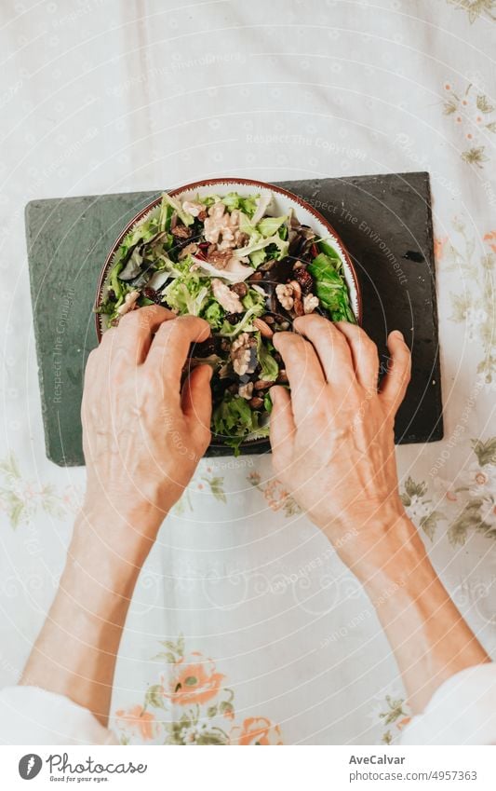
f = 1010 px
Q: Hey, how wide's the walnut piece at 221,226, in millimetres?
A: 25 mm
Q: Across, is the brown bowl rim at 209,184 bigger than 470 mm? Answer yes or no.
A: no
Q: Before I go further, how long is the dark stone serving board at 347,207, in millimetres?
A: 311 mm
